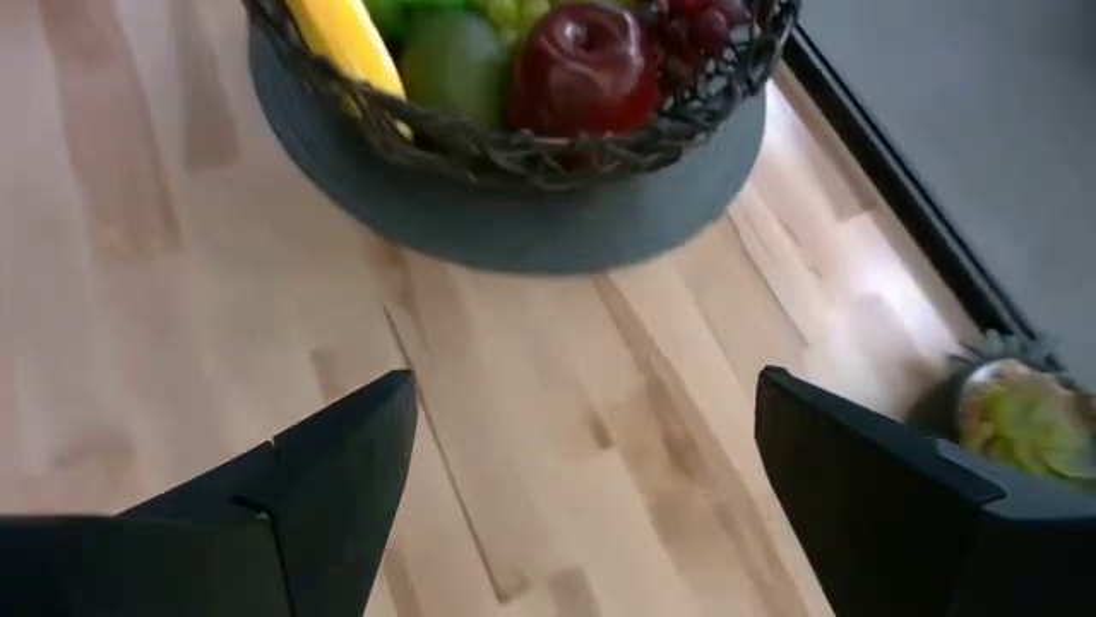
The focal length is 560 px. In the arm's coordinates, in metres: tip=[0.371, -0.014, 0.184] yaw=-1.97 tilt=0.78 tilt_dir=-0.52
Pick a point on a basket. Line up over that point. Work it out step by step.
Basket: pixel (488, 156)
Spot straight below the gripper: (521, 497)
Error right in the picture ≈ -0.026 m
Error up in the picture ≈ 0.138 m
Picture right, in the arm's axes = (cos(yaw), sin(yaw)) = (cos(-1.97), sin(-1.97)) = (-0.389, -0.921)
Picture up, in the arm's axes = (-sin(yaw), cos(yaw)) = (0.921, -0.389)
Move = error right × picture right + error up × picture up = -0.026 × (-0.389, -0.921) + 0.138 × (0.921, -0.389) = (0.137, -0.030) m
Target = tip + move = (0.371, -0.014) + (0.137, -0.030) = (0.508, -0.044) m
Distance to move = √(0.137² + (-0.030)²) = 0.140 m
Lined up to begin with (within 0.02 m)? 0.140 ≥ 0.02, so no
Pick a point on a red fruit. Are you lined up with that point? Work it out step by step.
Red fruit: pixel (584, 84)
Spot straight below the gripper: (521, 497)
Error right in the picture ≈ 0.019 m
Error up in the picture ≈ 0.184 m
Picture right, in the arm's axes = (cos(yaw), sin(yaw)) = (cos(-1.97), sin(-1.97)) = (-0.389, -0.921)
Picture up, in the arm's axes = (-sin(yaw), cos(yaw)) = (0.921, -0.389)
Move = error right × picture right + error up × picture up = 0.019 × (-0.389, -0.921) + 0.184 × (0.921, -0.389) = (0.162, -0.089) m
Target = tip + move = (0.371, -0.014) + (0.162, -0.089) = (0.533, -0.103) m
Distance to move = √(0.162² + (-0.089)²) = 0.185 m
Lined up (within 0.02 m)? 0.185 ≥ 0.02, so no
